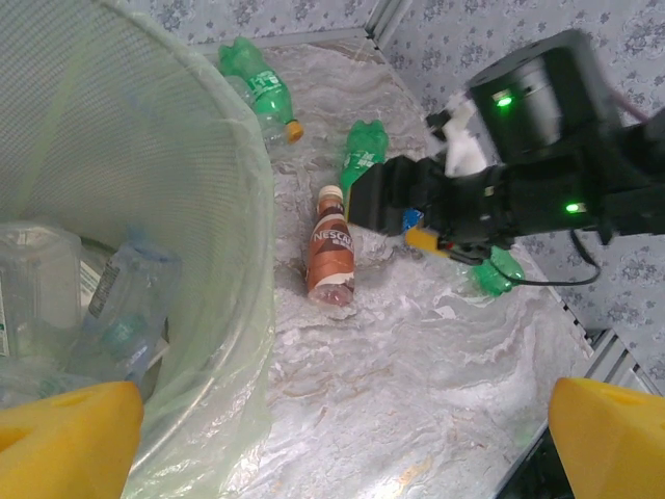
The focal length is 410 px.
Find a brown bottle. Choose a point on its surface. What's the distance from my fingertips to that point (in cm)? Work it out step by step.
Where the fingertips would meet: pixel (343, 403), depth: about 9.3 cm
Brown bottle: pixel (331, 259), depth: about 46.5 cm
Forward = object depth - fingertip depth = 46.5 - 9.3 = 37.2 cm
Right of the fingertips: about -0.8 cm
Down from the fingertips: about -2.5 cm
Straight-line distance = sqrt(forward^2 + right^2 + down^2) = sqrt(37.2^2 + (-0.8)^2 + (-2.5)^2) = 37.3 cm
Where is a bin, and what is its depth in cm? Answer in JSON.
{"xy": [156, 125], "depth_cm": 24.4}
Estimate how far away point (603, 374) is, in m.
0.663
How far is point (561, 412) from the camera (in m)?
0.088
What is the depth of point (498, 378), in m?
0.568
